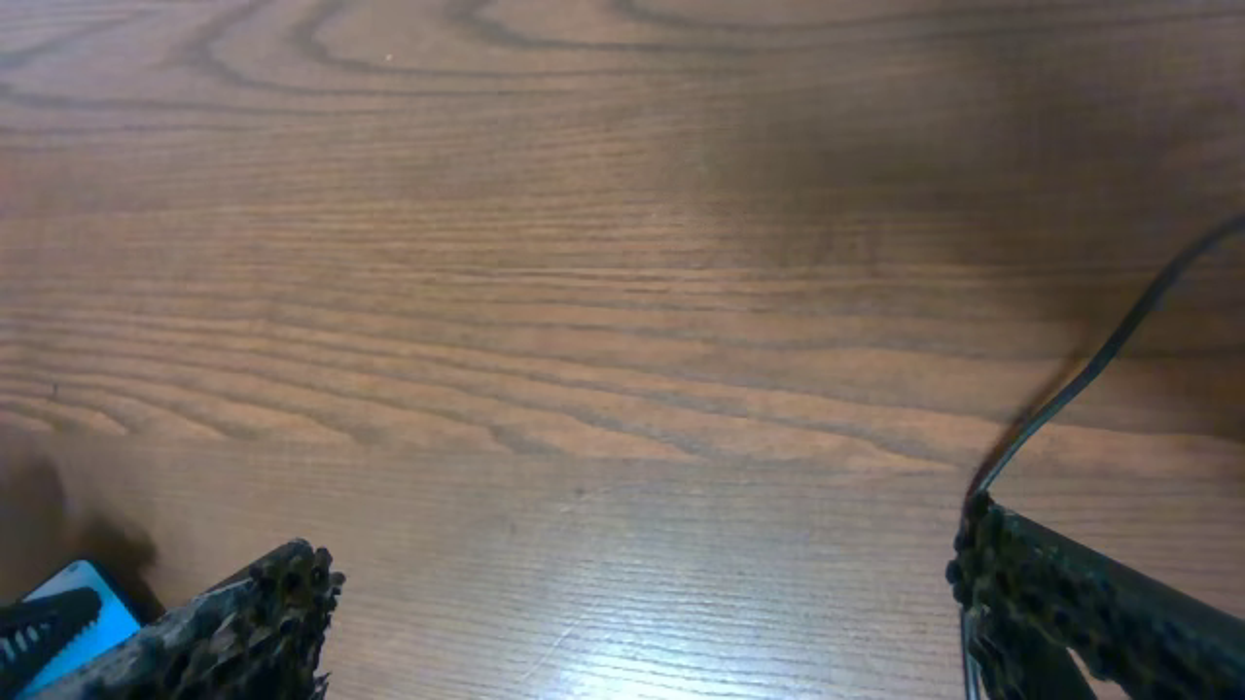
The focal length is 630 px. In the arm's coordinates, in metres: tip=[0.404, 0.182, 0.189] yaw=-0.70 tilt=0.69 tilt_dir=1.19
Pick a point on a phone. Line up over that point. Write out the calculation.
Phone: at (67, 582)
Where the gripper would land: (730, 520)
Offset right in the picture ≈ -0.364 m
Offset up in the picture ≈ -0.040 m
Picture right, in the arm's axes = (cos(yaw), sin(yaw)) = (cos(-0.70), sin(-0.70)) = (0.765, -0.644)
Picture up, in the arm's axes = (-sin(yaw), cos(yaw)) = (0.644, 0.765)
Move = offset right × picture right + offset up × picture up = -0.364 × (0.765, -0.644) + (-0.040) × (0.644, 0.765) = (-0.304, 0.204) m
Target = tip + move = (0.404, 0.182) + (-0.304, 0.204) = (0.100, 0.386) m
Length of the move = √((-0.304)² + 0.204²) = 0.366 m
Lined up to begin with (within 0.02 m)? 0.366 ≥ 0.02, so no
